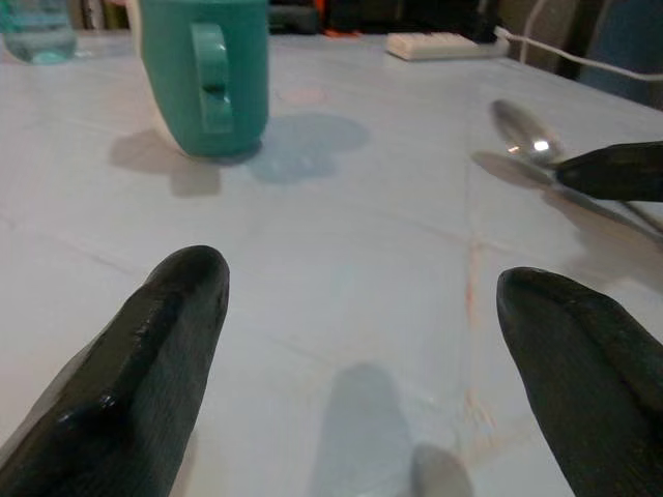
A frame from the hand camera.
In camera coordinates, the spoon located at (528,128) has a depth of 29cm.
The z-distance from the camera to the spot at pixel (465,269) is 21cm.
In this photo, of the mug located at (203,72) and the spot at pixel (334,351), the one closer to the camera is the spot at pixel (334,351).
Of the spot at pixel (522,75) and the spot at pixel (384,194), the shallower in depth is the spot at pixel (384,194).
The spot at pixel (539,395) lies at roughly 8cm from the camera.
In this image, the depth of the spot at pixel (340,167) is roughly 29cm.
From where the picture was taken, the spot at pixel (191,185) is about 25cm away.
